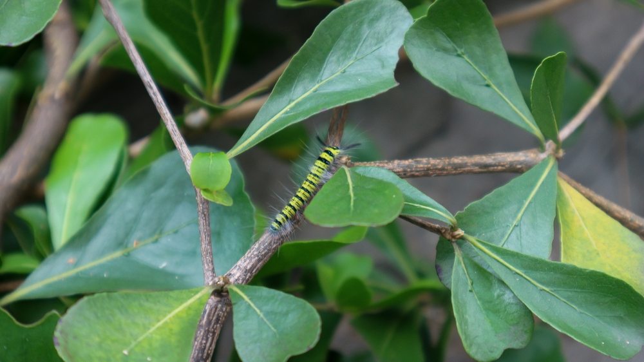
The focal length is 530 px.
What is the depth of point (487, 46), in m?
0.146
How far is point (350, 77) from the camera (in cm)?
13.4
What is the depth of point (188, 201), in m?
0.162
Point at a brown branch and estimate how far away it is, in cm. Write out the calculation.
Position in the image: (460, 165)
Opposite edges: (348, 165), (547, 155)
Apparent size = √((547 − 348)² + (165 − 155)²) = 199 px
True size ≈ 5.9 cm
Depth = focal length × true size / apparent size = 530 × 5.9 / 199 = 15.7 cm
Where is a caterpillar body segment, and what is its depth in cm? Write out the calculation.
Position in the image: (306, 188)
Opposite edges: (275, 231), (336, 147)
Apparent size = √((336 − 275)² + (231 − 147)²) = 104 px
True size ≈ 3.1 cm
Depth = focal length × true size / apparent size = 530 × 3.1 / 104 = 15.8 cm
